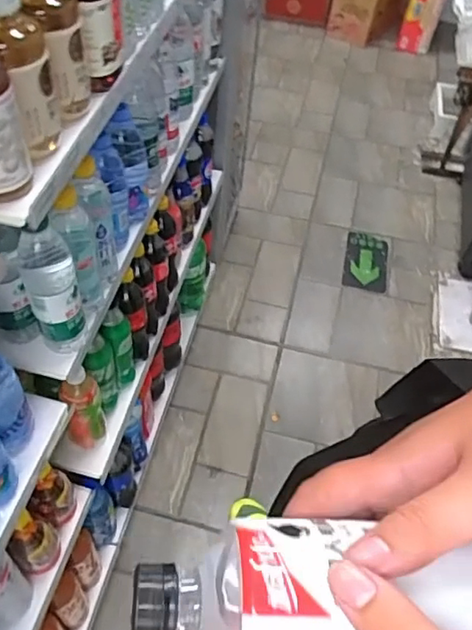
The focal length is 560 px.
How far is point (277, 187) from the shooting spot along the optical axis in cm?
230.6

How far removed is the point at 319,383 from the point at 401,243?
75.4 cm

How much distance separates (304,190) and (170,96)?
137.7cm

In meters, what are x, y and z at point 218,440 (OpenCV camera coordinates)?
(-0.049, 0.342, 1.531)

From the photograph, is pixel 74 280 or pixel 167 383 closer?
pixel 74 280

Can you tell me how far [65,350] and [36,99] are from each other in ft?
1.126

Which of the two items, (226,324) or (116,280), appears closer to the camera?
(116,280)

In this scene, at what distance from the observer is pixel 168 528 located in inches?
54.07

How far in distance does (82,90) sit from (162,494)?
3.488 feet

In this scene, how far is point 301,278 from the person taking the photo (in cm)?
196.4

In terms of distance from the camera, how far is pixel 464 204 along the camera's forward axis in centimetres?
219.7

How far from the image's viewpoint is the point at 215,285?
1899 mm

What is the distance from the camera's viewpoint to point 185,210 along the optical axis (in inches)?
50.30

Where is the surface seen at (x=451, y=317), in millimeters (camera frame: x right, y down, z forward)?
(705, 10, 1900)

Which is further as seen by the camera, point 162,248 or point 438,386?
point 162,248

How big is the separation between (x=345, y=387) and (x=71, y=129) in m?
1.244

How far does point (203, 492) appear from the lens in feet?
4.702

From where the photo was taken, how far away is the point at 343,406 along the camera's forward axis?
1.635 meters

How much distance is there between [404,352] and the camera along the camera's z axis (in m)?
1.753

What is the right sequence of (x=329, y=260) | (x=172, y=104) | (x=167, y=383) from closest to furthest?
(x=172, y=104), (x=167, y=383), (x=329, y=260)

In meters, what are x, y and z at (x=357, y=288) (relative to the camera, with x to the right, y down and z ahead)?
(0.414, -0.091, 1.961)

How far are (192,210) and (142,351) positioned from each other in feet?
1.268

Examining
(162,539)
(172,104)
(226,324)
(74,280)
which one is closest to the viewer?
(74,280)
